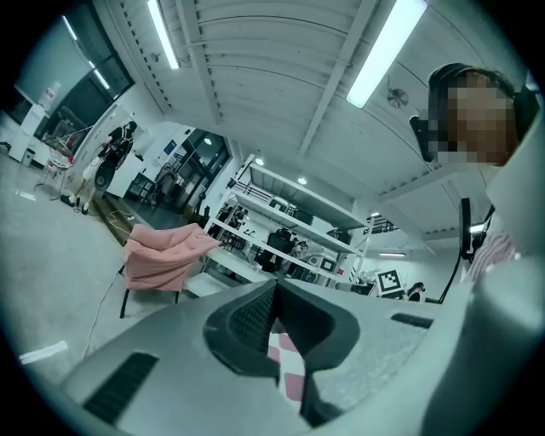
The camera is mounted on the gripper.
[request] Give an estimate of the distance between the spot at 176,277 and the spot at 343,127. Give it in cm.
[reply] ~265.7 cm
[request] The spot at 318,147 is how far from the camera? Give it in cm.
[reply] ~211.4 cm
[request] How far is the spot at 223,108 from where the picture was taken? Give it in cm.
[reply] ~203.8 cm
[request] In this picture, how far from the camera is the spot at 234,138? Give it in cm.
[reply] ~243.5 cm
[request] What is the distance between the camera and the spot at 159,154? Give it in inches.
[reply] ~116.1 in
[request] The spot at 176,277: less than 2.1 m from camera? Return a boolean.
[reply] true
